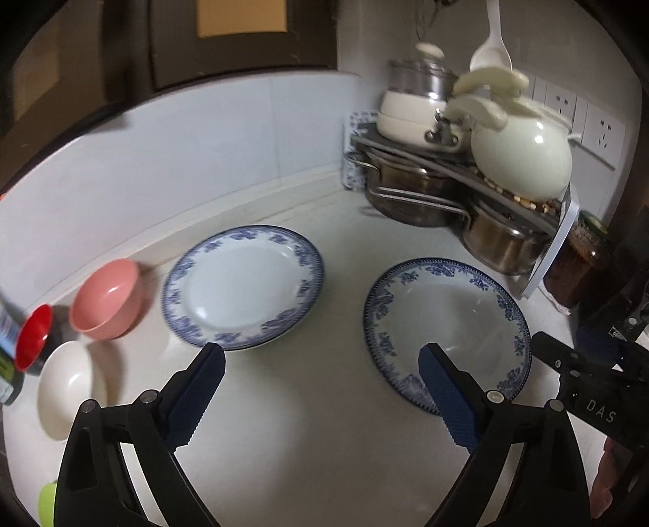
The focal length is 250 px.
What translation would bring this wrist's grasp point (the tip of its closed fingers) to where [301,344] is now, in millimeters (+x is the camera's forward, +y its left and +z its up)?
(111, 20, -35)

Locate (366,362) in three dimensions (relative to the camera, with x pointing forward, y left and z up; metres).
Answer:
(0.225, -0.043, -0.084)

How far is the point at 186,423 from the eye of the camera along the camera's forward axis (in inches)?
2.56

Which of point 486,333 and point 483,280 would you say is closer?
point 486,333

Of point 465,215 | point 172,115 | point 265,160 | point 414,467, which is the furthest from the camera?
point 265,160

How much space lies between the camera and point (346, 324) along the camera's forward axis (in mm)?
258

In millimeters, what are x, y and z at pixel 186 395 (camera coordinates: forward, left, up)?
(69, 46, -42)

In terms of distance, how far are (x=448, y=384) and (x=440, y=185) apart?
13.21 inches

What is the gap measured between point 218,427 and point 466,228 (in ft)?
1.339

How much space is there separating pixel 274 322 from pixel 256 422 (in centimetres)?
10.6

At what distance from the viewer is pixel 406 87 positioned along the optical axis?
0.284 metres

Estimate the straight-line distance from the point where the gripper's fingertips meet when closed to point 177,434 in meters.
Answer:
0.087

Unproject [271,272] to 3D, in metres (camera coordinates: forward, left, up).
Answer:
(0.317, 0.064, 0.003)

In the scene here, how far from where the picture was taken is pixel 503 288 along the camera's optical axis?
28.7 cm

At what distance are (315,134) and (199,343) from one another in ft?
1.203

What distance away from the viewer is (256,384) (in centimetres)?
21.0

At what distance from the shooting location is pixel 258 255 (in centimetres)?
34.1

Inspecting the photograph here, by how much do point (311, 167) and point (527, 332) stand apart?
0.424 metres

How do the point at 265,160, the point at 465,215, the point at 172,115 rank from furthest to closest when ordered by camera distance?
the point at 265,160 > the point at 465,215 > the point at 172,115

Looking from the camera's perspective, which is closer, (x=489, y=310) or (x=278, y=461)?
(x=278, y=461)

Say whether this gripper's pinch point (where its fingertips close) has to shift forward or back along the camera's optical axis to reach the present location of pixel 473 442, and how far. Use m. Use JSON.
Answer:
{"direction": "back", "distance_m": 0.078}

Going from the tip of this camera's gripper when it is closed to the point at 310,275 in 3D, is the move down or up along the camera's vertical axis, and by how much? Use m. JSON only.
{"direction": "up", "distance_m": 0.034}

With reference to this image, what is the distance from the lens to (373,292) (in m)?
0.272

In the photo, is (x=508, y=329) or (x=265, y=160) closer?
(x=508, y=329)

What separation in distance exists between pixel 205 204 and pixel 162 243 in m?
0.089

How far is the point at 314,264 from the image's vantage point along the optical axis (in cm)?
30.8

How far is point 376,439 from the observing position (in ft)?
0.560
